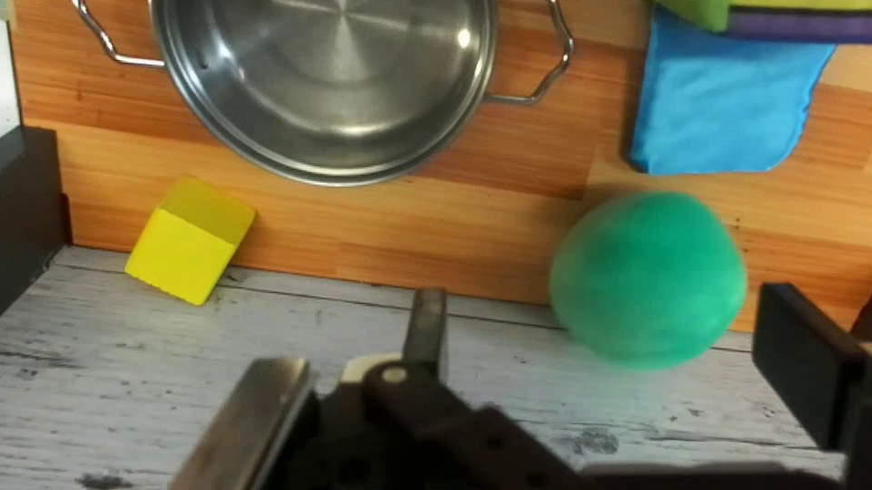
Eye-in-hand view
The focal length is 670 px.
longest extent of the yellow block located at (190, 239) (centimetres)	4.2
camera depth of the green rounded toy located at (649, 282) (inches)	8.6
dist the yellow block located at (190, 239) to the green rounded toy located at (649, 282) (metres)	0.158
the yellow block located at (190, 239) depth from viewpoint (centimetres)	23.2
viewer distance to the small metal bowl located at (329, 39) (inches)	8.8
